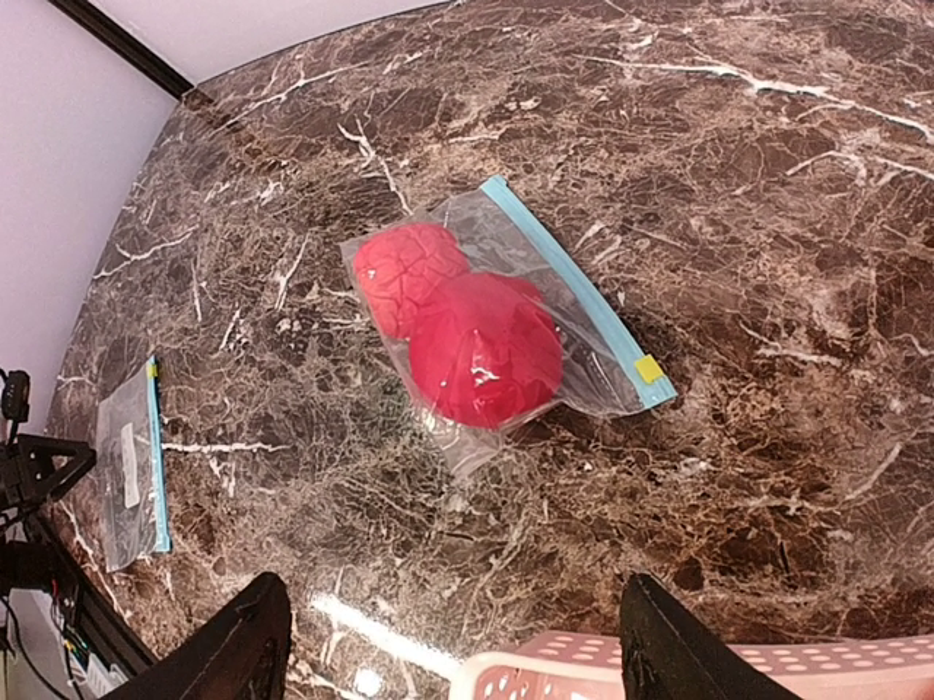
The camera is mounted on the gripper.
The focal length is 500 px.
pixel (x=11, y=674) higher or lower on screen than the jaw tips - lower
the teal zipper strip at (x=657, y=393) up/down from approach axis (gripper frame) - 2.5cm down
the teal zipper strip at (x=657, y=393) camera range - 21.9cm
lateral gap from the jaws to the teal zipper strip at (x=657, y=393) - 9.4cm to the right
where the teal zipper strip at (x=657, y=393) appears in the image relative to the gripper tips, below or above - above
